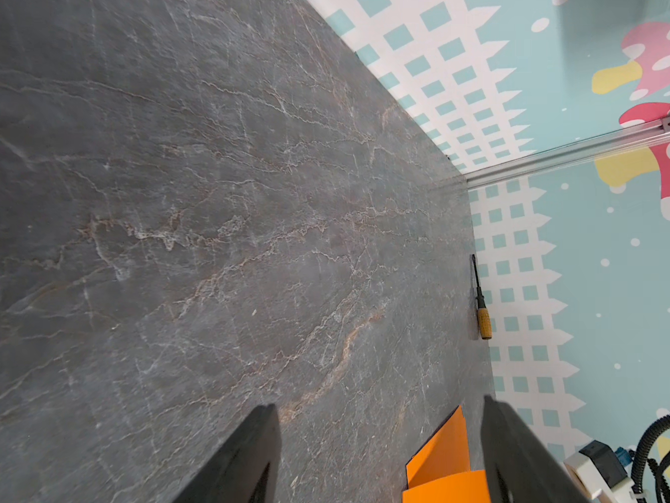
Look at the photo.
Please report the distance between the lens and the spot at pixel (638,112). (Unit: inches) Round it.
22 in
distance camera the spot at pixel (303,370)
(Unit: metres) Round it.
0.24 m
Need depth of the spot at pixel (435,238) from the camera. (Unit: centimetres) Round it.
52 cm
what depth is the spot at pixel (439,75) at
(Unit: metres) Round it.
0.48 m
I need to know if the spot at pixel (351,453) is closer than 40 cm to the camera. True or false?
true
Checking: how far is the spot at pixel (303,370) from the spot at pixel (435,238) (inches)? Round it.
13 in
